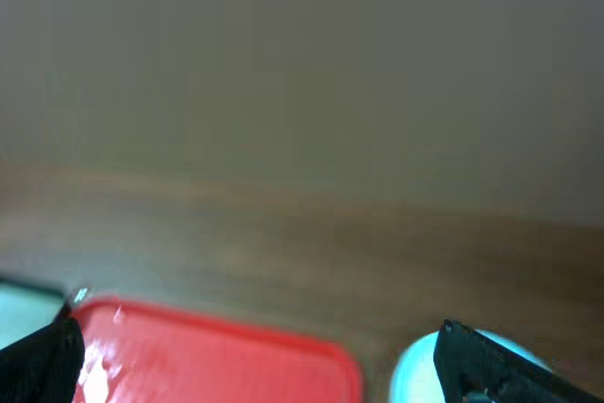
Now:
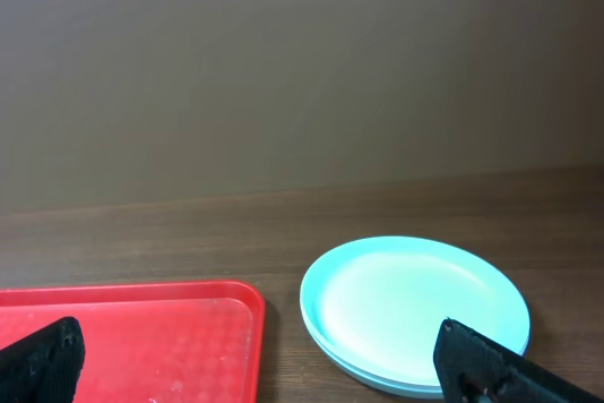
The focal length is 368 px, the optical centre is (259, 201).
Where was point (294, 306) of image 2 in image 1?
[383, 378]
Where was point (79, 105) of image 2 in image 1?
[183, 102]
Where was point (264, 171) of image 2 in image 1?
[363, 188]
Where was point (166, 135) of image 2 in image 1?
[270, 142]
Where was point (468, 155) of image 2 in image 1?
[587, 215]
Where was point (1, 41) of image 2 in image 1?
[105, 30]
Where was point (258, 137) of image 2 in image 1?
[366, 161]
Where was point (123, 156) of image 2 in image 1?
[223, 151]
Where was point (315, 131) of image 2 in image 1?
[428, 167]
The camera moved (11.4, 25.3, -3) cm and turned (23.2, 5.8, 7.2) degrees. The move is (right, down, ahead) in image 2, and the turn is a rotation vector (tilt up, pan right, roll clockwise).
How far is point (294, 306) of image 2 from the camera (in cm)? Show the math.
Same point in image 1: (383, 378)
Lens distortion: small
Without the rotation = (383, 378) rotated by (-23.2, -5.8, -7.2) degrees = (416, 585)
Shift in y = 585 - 306 = 279 px
Pixels from centre = 585 - 201 = 384 px
Depth = (focal length · move down - pixels from centre · move ahead) / shift = (368 · 25.3 - 384 · (-3)) / 279 = (9310.4 - (-1152)) / 279 = 10462.4 / 279 = 37.5 cm
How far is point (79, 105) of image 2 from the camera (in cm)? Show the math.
Same point in image 1: (183, 102)
Lens distortion: small
Without the rotation = (183, 102) rotated by (-23.2, -5.8, -7.2) degrees = (142, 266)
Shift in y = 266 - 105 = 161 px
Pixels from centre = 266 - 201 = 65 px
Depth = (focal length · move down - pixels from centre · move ahead) / shift = (368 · 25.3 - 65 · (-3)) / 161 = (9310.4 - (-195)) / 161 = 9505.4 / 161 = 59.0 cm
